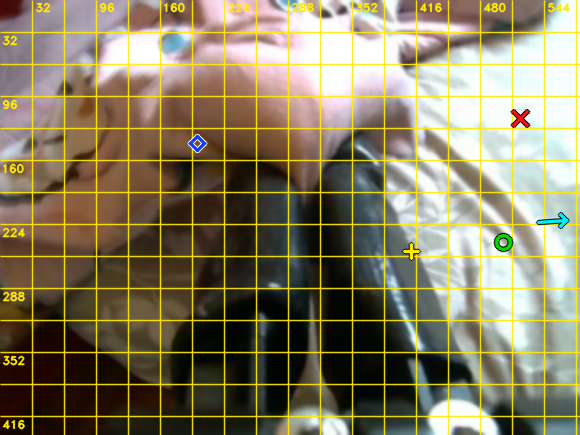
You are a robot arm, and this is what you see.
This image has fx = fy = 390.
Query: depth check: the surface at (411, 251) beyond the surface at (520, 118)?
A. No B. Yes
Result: A
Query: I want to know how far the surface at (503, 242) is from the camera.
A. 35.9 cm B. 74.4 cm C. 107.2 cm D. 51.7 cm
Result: A
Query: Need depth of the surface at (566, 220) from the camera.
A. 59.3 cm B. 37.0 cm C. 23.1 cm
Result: B
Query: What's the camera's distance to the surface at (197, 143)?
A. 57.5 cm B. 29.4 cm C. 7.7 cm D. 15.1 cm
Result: C
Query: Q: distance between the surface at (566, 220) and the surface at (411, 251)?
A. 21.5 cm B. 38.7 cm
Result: B
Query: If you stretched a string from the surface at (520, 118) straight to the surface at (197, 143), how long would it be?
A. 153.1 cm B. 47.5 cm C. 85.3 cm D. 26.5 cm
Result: B
